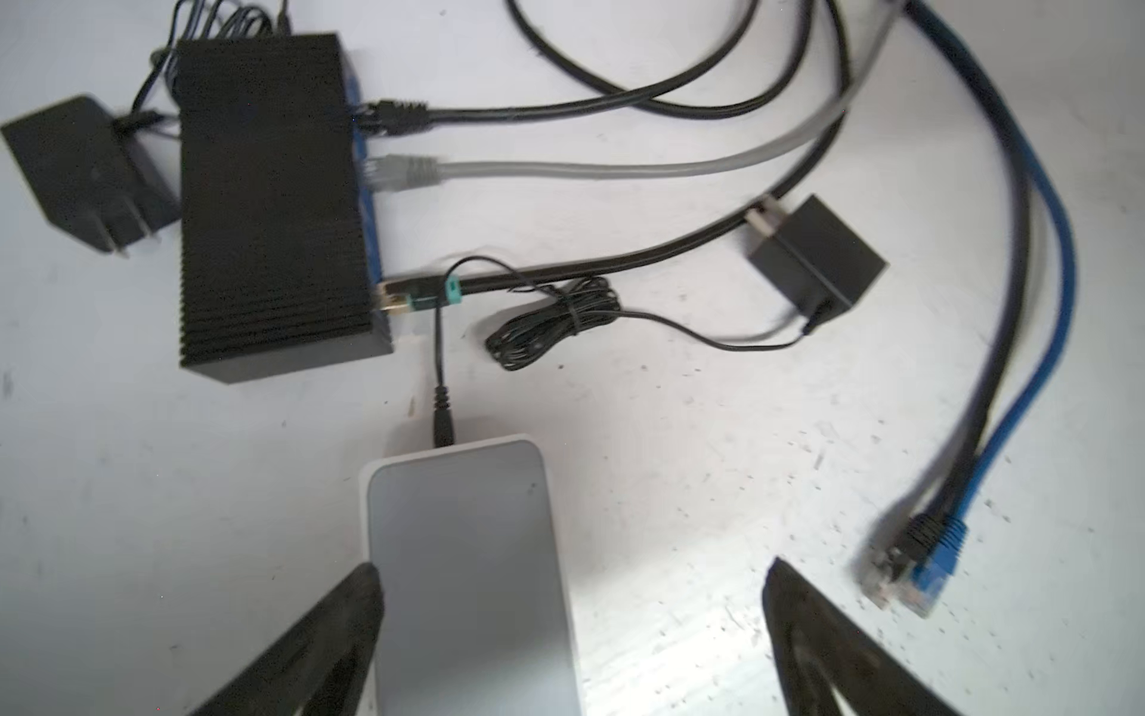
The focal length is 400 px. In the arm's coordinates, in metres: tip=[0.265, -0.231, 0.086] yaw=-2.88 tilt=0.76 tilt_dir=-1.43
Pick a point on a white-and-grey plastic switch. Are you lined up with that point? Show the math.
White-and-grey plastic switch: pixel (464, 557)
Where the gripper would land if it went straight down: (548, 545)
Offset right in the picture ≈ -0.030 m
Offset up in the picture ≈ -0.003 m
Picture right, in the arm's axes = (cos(yaw), sin(yaw)) = (cos(-2.88), sin(-2.88)) = (-0.966, -0.259)
Picture up, in the arm's axes = (-sin(yaw), cos(yaw)) = (0.259, -0.966)
Move = offset right × picture right + offset up × picture up = -0.030 × (-0.966, -0.259) + (-0.003) × (0.259, -0.966) = (0.028, 0.011) m
Goal = tip + move = (0.265, -0.231) + (0.028, 0.011) = (0.293, -0.220) m
Distance to move = √(0.028² + 0.011²) = 0.030 m
Lined up (within 0.02 m)? 0.030 ≥ 0.02, so no
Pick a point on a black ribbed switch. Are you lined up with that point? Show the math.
Black ribbed switch: pixel (266, 204)
Where the gripper would land if it went straight down: (548, 545)
Offset right in the picture ≈ -0.116 m
Offset up in the picture ≈ 0.122 m
Picture right, in the arm's axes = (cos(yaw), sin(yaw)) = (cos(-2.88), sin(-2.88)) = (-0.966, -0.259)
Picture up, in the arm's axes = (-sin(yaw), cos(yaw)) = (0.259, -0.966)
Move = offset right × picture right + offset up × picture up = -0.116 × (-0.966, -0.259) + 0.122 × (0.259, -0.966) = (0.144, -0.088) m
Goal = tip + move = (0.265, -0.231) + (0.144, -0.088) = (0.409, -0.319) m
Distance to move = √(0.144² + (-0.088)²) = 0.169 m
Lined up (within 0.02 m)? 0.169 ≥ 0.02, so no
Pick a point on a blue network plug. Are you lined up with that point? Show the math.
Blue network plug: pixel (935, 557)
Where the gripper would land if it went straight down: (548, 545)
Offset right in the picture ≈ 0.168 m
Offset up in the picture ≈ -0.011 m
Picture right, in the arm's axes = (cos(yaw), sin(yaw)) = (cos(-2.88), sin(-2.88)) = (-0.966, -0.259)
Picture up, in the arm's axes = (-sin(yaw), cos(yaw)) = (0.259, -0.966)
Move = offset right × picture right + offset up × picture up = 0.168 × (-0.966, -0.259) + (-0.011) × (0.259, -0.966) = (-0.165, -0.033) m
Goal = tip + move = (0.265, -0.231) + (-0.165, -0.033) = (0.100, -0.264) m
Distance to move = √((-0.165)² + (-0.033)²) = 0.168 m
Lined up (within 0.02 m)? 0.168 ≥ 0.02, so no
